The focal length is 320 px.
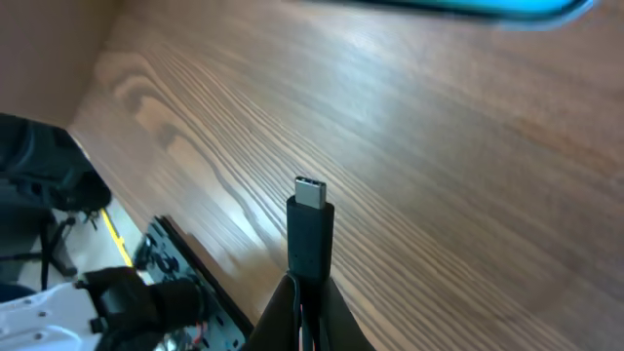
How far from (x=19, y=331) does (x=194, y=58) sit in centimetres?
41.4

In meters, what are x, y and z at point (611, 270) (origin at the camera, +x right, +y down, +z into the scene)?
(0.235, 0.074, 0.243)

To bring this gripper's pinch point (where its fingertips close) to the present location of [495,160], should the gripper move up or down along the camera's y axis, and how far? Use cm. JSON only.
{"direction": "up", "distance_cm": 4.8}

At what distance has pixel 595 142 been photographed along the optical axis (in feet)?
0.84

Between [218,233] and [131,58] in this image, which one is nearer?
[218,233]

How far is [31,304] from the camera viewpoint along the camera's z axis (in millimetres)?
263

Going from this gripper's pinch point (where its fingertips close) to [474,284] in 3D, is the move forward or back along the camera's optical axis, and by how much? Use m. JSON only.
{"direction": "forward", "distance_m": 0.191}

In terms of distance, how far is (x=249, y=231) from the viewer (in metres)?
0.42

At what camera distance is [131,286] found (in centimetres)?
32.6

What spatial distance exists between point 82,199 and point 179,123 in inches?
68.98

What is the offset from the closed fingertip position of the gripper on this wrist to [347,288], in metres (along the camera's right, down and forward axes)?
(0.042, 0.088, 0.248)

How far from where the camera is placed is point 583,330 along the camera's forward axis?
24.7 cm

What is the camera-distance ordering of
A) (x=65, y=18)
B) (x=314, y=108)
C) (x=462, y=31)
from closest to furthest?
(x=462, y=31) < (x=314, y=108) < (x=65, y=18)

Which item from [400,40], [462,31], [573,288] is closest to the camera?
[573,288]

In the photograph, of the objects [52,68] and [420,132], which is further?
[52,68]

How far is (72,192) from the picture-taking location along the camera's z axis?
5.821 feet

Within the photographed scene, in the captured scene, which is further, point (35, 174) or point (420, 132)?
point (35, 174)

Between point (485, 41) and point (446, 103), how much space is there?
0.226 feet

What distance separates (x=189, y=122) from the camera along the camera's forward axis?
19.66 inches

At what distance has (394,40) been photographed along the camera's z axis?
351 millimetres

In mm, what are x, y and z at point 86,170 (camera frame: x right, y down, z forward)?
(-1137, -23, 1602)

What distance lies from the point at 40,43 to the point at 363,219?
672 millimetres

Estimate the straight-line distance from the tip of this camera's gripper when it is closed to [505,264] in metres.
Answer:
0.26

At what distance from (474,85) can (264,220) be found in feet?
0.92

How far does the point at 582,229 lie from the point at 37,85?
34.00 inches

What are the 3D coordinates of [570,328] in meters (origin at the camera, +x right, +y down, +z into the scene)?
(0.209, 0.123, 0.251)

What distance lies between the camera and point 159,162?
1.720 feet
